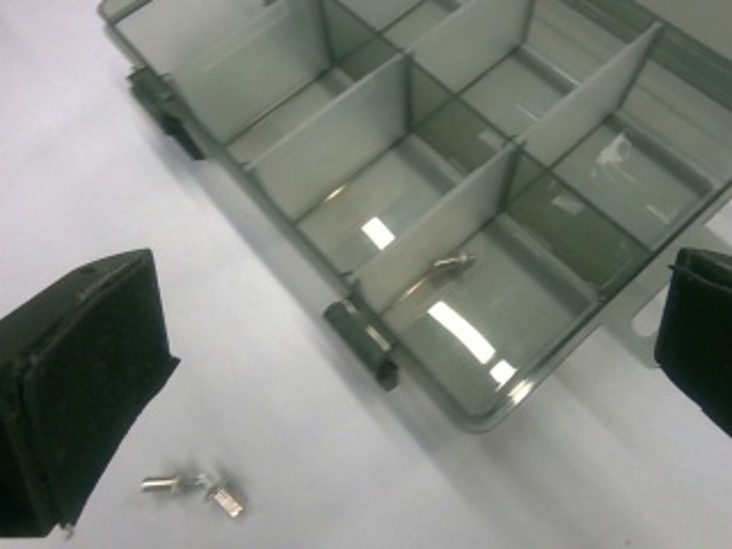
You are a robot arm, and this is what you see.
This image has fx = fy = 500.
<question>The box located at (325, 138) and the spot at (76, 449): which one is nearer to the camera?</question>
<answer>the spot at (76, 449)</answer>
